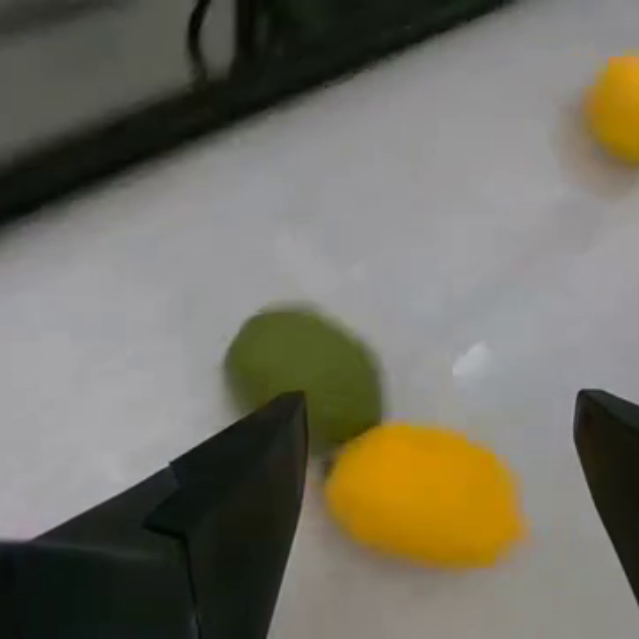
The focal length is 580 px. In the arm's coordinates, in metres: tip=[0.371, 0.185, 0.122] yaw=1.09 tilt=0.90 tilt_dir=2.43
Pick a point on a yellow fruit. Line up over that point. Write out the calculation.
Yellow fruit: at (423, 492)
Going straight down, the gripper lands at: (337, 521)
Error right in the image: about 0.024 m
Error up in the image: about 0.007 m
Image right, in the arm's axes = (cos(yaw), sin(yaw)) = (cos(1.09), sin(1.09)) = (0.462, 0.887)
Image up, in the arm's axes = (-sin(yaw), cos(yaw)) = (-0.887, 0.462)
Move = error right * image right + error up * image up = 0.024 * (0.462, 0.887) + 0.007 * (-0.887, 0.462) = (0.005, 0.025) m
Goal = tip + move = (0.371, 0.185) + (0.005, 0.025) = (0.376, 0.210) m
Length of the move = sqrt(0.005^2 + 0.025^2) = 0.025 m
Lined up before moving (within 0.02 m)? 0.025 >= 0.02, so no
